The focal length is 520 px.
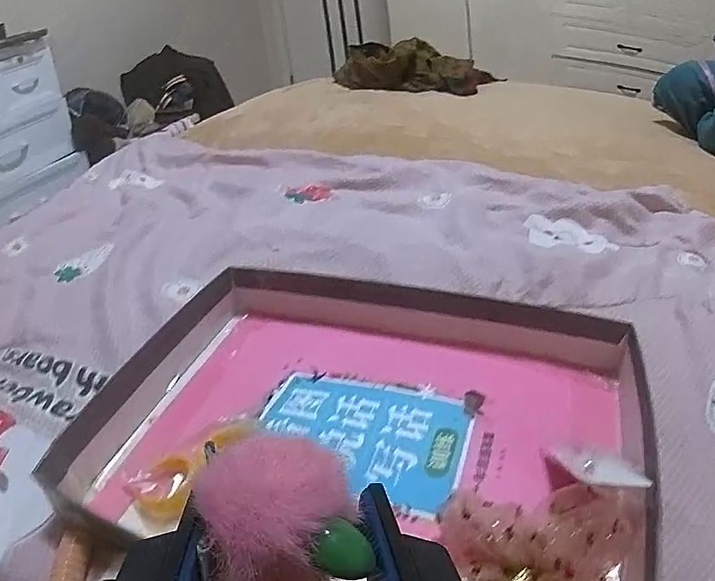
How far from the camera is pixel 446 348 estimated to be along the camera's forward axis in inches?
14.14

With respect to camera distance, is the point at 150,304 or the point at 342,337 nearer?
the point at 342,337

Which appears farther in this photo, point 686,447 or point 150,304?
point 150,304

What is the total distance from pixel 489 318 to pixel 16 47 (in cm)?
160.7

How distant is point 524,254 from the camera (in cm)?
46.1

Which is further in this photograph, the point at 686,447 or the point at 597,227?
the point at 597,227

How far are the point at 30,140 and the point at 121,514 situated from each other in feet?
4.99

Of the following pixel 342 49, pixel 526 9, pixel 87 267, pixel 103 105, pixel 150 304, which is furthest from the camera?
pixel 342 49

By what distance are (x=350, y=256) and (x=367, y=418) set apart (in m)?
0.19

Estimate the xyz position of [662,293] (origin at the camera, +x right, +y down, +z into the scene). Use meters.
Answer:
(0.269, -0.007, 0.401)

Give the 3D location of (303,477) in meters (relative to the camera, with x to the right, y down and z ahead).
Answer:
(-0.010, 0.036, 0.096)

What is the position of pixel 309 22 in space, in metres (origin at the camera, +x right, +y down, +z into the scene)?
(-0.259, -1.806, 3.141)

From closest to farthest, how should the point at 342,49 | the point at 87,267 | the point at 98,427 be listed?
the point at 98,427 < the point at 87,267 < the point at 342,49

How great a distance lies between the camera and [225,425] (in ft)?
0.95

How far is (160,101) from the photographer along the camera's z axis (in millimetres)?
2074

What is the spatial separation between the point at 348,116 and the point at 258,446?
1046mm

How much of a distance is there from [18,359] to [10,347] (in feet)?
0.09

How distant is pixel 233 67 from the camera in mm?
2945

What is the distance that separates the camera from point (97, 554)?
0.22 meters

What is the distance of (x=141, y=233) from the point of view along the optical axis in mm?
538

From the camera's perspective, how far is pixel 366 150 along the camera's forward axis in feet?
2.67

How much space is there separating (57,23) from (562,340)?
2.25 meters

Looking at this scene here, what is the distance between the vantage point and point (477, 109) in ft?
3.67
